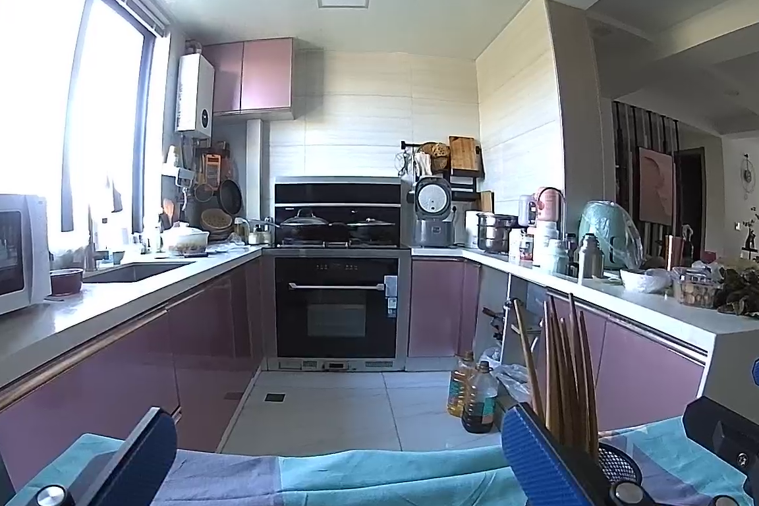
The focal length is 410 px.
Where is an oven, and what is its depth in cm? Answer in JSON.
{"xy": [339, 307], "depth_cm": 243.8}
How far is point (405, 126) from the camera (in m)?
2.730
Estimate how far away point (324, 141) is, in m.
2.752
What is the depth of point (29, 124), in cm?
107.7
